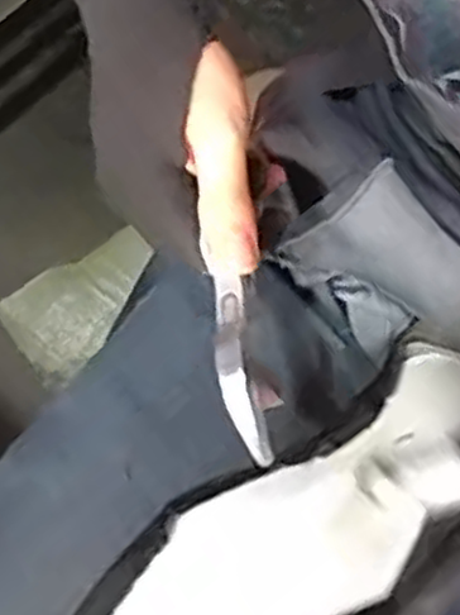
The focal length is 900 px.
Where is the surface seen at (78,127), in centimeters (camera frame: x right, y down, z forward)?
(-22.1, -26.3, 128.9)

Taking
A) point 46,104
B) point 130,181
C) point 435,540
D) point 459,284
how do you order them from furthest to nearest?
1. point 46,104
2. point 459,284
3. point 435,540
4. point 130,181

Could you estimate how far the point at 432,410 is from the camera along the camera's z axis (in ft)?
1.482

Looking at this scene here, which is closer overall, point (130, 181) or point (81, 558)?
point (130, 181)

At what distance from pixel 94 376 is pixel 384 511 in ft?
0.536

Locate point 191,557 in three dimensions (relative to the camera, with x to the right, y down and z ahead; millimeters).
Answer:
(-15, 98, 380)

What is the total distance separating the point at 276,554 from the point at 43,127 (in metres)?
1.013

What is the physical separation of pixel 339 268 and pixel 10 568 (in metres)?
0.210

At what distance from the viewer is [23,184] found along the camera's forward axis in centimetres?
128.3

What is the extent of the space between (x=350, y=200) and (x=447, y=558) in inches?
7.02

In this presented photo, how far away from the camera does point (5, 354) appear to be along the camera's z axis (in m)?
1.299

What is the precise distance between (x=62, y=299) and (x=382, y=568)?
351 mm

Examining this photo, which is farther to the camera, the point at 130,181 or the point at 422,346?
the point at 422,346

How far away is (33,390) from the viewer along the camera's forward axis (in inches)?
51.61

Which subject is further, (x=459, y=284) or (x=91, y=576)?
(x=459, y=284)

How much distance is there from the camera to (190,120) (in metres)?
0.360

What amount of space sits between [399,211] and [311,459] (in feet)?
0.441

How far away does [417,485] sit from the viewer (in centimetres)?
40.1

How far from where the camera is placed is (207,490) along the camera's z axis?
401mm

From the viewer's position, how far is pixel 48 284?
2.199 ft

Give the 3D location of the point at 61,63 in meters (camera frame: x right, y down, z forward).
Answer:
(-0.252, -0.362, 1.303)

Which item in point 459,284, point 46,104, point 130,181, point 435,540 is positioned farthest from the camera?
point 46,104

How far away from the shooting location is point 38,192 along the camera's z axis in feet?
4.241
